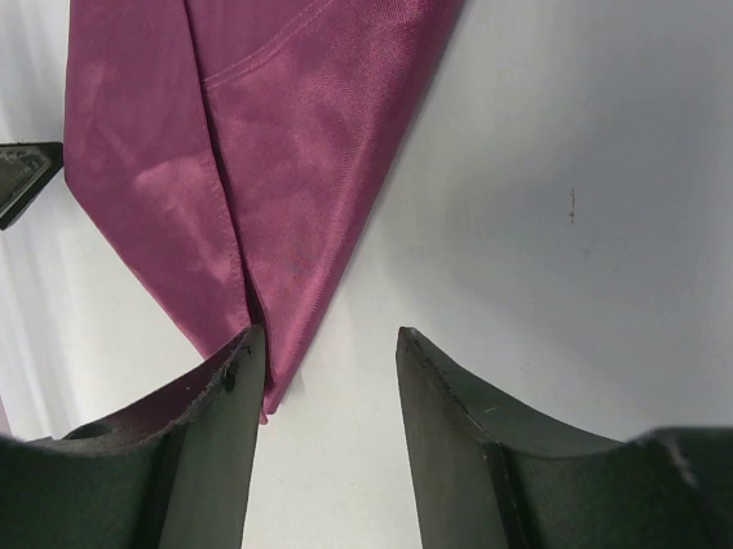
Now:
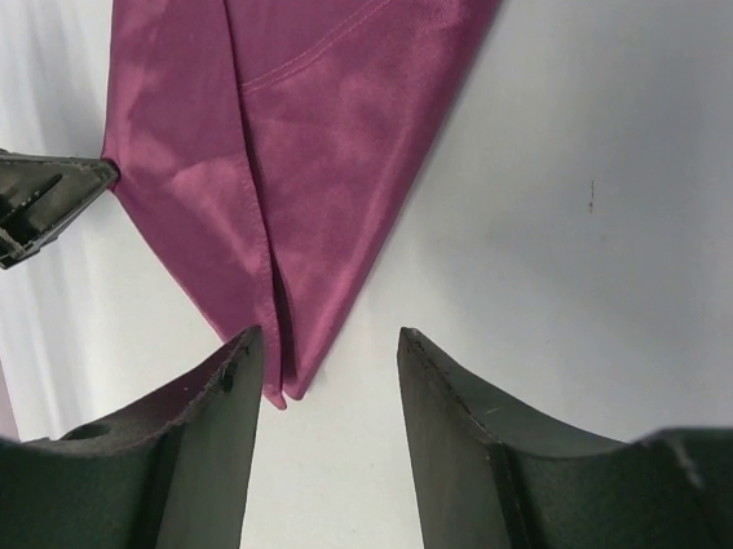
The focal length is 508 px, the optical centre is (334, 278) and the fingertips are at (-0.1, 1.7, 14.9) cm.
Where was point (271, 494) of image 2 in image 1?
[254, 509]
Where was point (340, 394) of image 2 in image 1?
[315, 410]
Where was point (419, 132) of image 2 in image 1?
[381, 138]
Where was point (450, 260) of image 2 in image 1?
[420, 274]
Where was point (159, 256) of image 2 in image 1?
[128, 261]
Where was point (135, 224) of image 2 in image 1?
[98, 228]
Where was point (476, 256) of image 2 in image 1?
[447, 270]
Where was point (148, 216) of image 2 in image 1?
[111, 220]
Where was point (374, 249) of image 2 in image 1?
[340, 262]
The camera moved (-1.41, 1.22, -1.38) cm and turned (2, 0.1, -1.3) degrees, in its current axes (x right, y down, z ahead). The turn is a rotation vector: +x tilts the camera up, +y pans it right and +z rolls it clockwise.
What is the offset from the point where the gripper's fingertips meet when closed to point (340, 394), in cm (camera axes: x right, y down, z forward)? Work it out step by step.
Same point in image 1: (315, 410)
Lens distortion: small
Without the rotation = (315, 410) rotated by (-2, -0.1, 1.3) degrees = (311, 429)
Disparity in y = 429 - 394 = 35 px
Pixels from centre = 429 - 278 = 151 px
Depth = (focal length * move down - pixels from centre * move ahead) / disparity = (508 * 1.22 - 151 * (-1.38)) / 35 = (619.76 - (-208.38)) / 35 = 828.14 / 35 = 23.7 cm
Right of the camera = (x - centre x) * depth / focal length = (340 - 334) * 23.7 / 508 = 0.3 cm
Down from the camera = (y - centre y) * depth / focal length = (394 - 278) * 23.7 / 508 = 5.4 cm
Offset = (right, down, depth) - fingertips = (0.3, 5.4, 23.7) - (-0.1, 1.7, 14.9) = (0.4, 3.7, 8.8) cm
Would closing now pinch that exact spot? no
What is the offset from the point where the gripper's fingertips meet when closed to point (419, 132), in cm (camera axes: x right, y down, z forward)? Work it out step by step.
Same point in image 1: (381, 138)
Lens distortion: small
Without the rotation = (381, 138) rotated by (-2, -0.1, 1.3) degrees = (383, 158)
Disparity in x = 383 - 419 = -36 px
Pixels from centre = 383 - 334 = 49 px
Depth = (focal length * move right - pixels from centre * move ahead) / disparity = (508 * (-1.41) - 49 * (-1.38)) / (-36) = (-716.28 - (-67.62)) / (-36) = -648.66 / (-36) = 18.0 cm
Right of the camera = (x - centre x) * depth / focal length = (419 - 334) * 18.0 / 508 = 3.0 cm
Down from the camera = (y - centre y) * depth / focal length = (132 - 278) * 18.0 / 508 = -5.2 cm
Offset = (right, down, depth) - fingertips = (3.0, -5.2, 18.0) - (-0.1, 1.7, 14.9) = (3.1, -6.9, 3.1) cm
Would closing now pinch that exact spot? no
